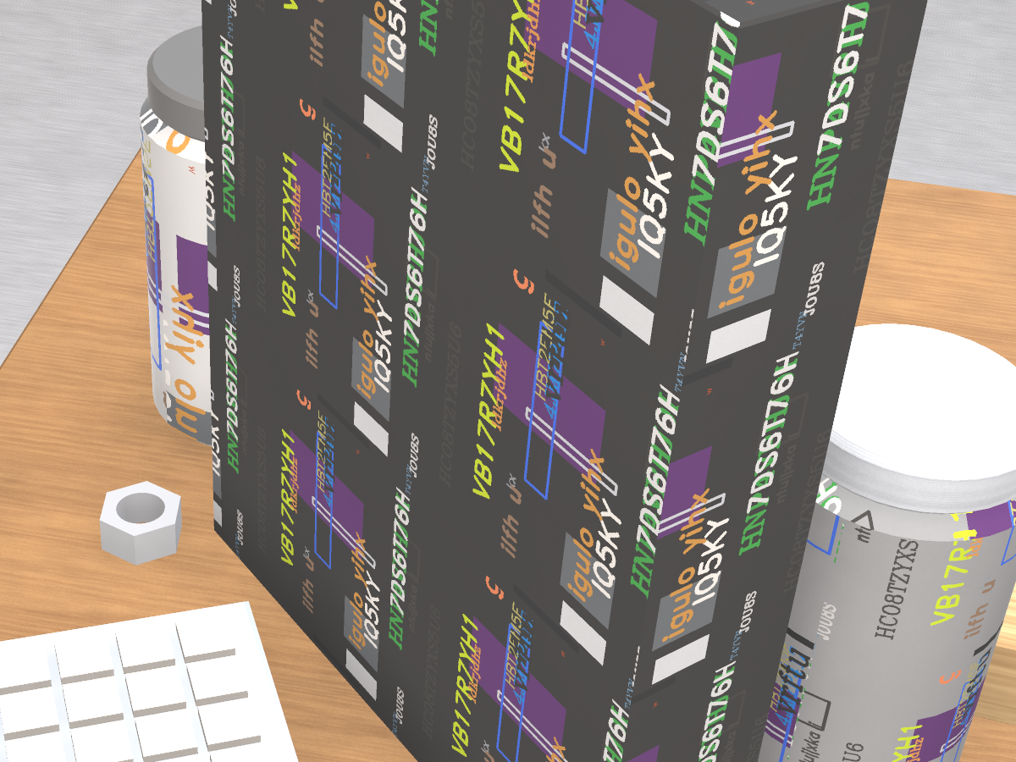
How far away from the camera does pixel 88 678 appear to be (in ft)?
1.88

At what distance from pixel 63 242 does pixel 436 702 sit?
5.171 ft

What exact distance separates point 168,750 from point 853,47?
0.982ft

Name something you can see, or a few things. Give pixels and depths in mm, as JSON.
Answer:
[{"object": "nut", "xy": [135, 534], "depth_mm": 629}]

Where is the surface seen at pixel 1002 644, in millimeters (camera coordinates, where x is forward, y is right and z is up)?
(588, 157, -84)

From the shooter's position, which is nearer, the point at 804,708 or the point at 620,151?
the point at 620,151

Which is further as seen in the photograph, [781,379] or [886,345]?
[886,345]

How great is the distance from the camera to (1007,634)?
0.59 metres

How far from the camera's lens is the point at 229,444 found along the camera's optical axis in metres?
0.62

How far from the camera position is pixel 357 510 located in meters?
0.55

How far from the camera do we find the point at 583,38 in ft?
1.29

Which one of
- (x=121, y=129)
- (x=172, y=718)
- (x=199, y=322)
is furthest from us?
(x=121, y=129)

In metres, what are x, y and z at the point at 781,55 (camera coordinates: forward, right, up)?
(0.365, 0.054, 0.064)

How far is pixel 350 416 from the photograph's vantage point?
539mm

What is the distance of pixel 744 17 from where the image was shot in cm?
35.6

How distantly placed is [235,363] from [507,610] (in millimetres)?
147

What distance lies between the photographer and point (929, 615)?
0.50 meters

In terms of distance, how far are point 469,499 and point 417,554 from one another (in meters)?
0.04
